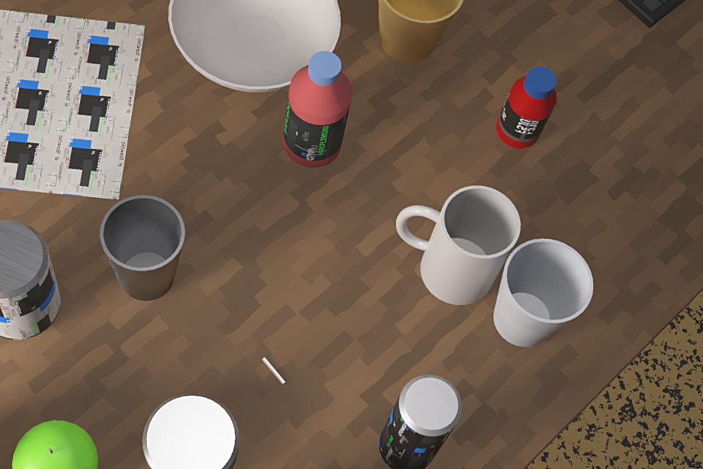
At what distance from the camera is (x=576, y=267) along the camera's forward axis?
43.83 inches

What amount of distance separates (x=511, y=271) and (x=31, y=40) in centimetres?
55.6

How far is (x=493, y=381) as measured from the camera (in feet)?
3.760

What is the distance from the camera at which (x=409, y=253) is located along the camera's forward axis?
1195mm

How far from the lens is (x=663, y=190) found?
126.0cm

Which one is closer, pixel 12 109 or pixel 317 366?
pixel 317 366

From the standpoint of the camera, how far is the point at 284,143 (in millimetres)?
1223

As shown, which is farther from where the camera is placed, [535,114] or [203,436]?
[535,114]

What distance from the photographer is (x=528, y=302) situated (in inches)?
46.53

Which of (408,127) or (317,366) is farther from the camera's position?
(408,127)

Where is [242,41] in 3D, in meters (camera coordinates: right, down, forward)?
(-0.117, -0.207, 1.275)

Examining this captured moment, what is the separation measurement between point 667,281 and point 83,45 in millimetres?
654

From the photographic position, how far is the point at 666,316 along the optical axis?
119.7 cm

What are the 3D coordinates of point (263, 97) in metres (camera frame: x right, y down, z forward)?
(-0.092, -0.144, 1.253)

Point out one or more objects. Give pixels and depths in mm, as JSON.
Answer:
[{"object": "cup", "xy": [143, 245], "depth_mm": 1146}, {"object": "bowl", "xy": [253, 38], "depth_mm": 1279}]

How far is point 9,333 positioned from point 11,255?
9.9 centimetres

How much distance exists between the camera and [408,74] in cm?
128.7

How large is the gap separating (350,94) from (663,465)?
3.233 ft
